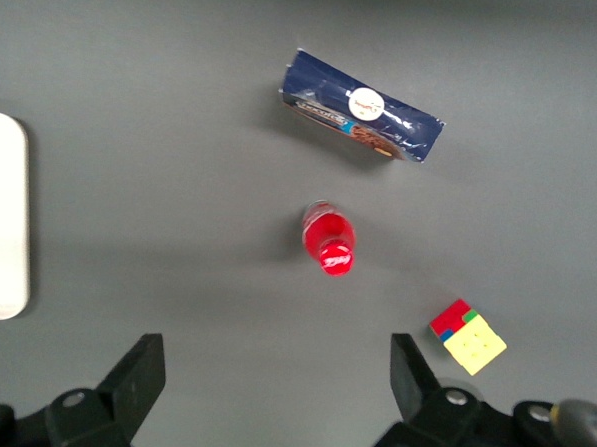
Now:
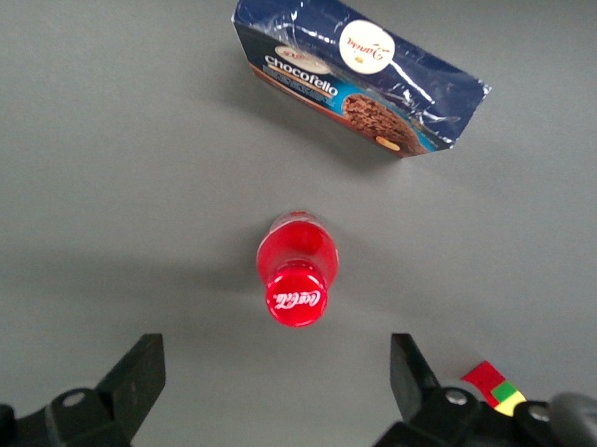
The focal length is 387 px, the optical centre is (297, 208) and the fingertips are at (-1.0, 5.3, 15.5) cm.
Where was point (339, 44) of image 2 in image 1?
[349, 103]
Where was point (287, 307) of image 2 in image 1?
[331, 266]
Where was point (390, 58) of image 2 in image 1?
[381, 111]
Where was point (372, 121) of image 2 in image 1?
[371, 139]
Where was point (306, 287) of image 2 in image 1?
[340, 255]
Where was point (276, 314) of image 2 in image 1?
[324, 270]
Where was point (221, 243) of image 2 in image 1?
[268, 228]
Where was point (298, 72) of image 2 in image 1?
[319, 111]
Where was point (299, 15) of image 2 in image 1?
[323, 86]
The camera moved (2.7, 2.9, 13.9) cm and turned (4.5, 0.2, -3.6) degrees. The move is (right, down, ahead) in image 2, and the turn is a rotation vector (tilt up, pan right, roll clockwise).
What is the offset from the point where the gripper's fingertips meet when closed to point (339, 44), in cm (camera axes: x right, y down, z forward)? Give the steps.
Match in image 1: (349, 103)
Lens distortion: small
Corrected for the turn = (349, 103) rotated by (-4.5, -0.2, 3.6) degrees = (352, 138)
Shift in y = 138 − 44 = 94 px
Pixels from centre = 138 − 208 = -70 px
Depth = (focal length × move down − pixels from centre × move ahead) ÷ shift = (387 × 2.9 − (-70) × 13.9) ÷ 94 = (1122.3 − (-973)) ÷ 94 = 2095.3 ÷ 94 = 22.3 cm
Right of the camera = (x − centre x) × depth ÷ focal length = (339 − 297) × 22.3 ÷ 387 = 2.4 cm
Down from the camera = (y − centre y) × depth ÷ focal length = (44 − 208) × 22.3 ÷ 387 = -9.5 cm
From the fingertips = (right, down, depth) − fingertips = (2.4, -9.5, 22.3) − (-1.0, 5.3, 15.5) = (3.4, -14.8, 6.8) cm
Between the fingers? no
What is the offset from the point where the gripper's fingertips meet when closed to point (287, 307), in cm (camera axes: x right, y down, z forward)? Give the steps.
Match in image 1: (331, 266)
Lens distortion: small
Corrected for the turn = (331, 266) rotated by (-4.5, -0.2, 3.6) degrees = (325, 299)
Shift in x = 325 − 287 = 38 px
Pixels from centre = 325 − 297 = 28 px
Depth = (focal length × move right − pixels from centre × move ahead) ÷ shift = (387 × 2.7 − 28 × 13.9) ÷ 38 = (1044.9 − 389.2) ÷ 38 = 655.7 ÷ 38 = 17.3 cm
Right of the camera = (x − centre x) × depth ÷ focal length = (287 − 297) × 17.3 ÷ 387 = -0.4 cm
Down from the camera = (y − centre y) × depth ÷ focal length = (307 − 208) × 17.3 ÷ 387 = 4.4 cm
From the fingertips = (right, down, depth) − fingertips = (-0.4, 4.4, 17.3) − (-1.0, 5.3, 15.5) = (0.6, -0.9, 1.8) cm
Between the fingers? no
